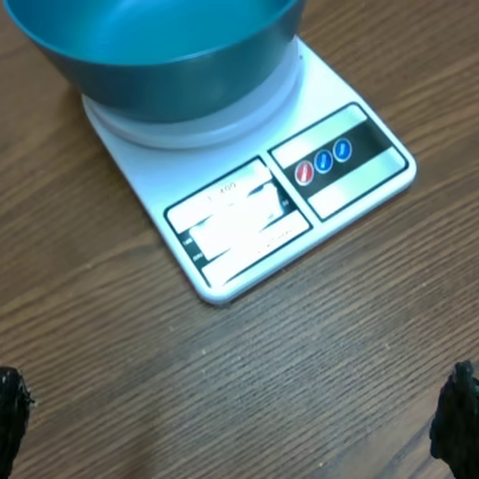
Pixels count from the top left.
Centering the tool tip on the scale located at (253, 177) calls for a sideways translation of 0.009 m right.
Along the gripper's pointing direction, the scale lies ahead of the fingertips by 0.174 m.
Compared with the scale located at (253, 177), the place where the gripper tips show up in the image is lower.
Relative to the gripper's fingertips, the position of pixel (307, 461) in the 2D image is lower.
